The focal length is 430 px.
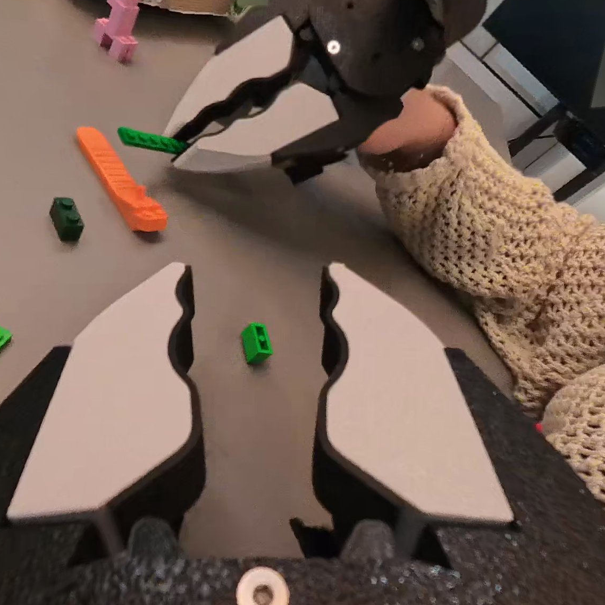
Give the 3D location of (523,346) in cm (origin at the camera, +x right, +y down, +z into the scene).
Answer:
(17.9, 3.6, 37.6)

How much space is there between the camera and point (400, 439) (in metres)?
0.07

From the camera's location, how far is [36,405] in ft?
0.24

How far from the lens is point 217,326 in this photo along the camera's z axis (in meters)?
0.20

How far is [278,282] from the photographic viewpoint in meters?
0.25

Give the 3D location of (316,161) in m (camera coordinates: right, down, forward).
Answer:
(0.007, -0.088, 0.268)

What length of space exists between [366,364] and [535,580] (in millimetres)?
43

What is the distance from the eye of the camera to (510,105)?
12.155 ft

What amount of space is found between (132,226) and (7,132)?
0.07 meters

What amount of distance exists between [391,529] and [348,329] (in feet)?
0.14

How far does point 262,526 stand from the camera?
159 mm

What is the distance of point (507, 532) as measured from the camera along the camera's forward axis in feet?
0.21

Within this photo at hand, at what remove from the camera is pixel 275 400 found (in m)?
0.20

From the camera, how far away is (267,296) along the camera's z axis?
0.24 m

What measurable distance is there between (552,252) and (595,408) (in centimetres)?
13.2

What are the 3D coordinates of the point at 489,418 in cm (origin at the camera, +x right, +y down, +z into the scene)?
(3.3, 2.1, 8.1)

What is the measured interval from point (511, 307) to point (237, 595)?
1.189 feet
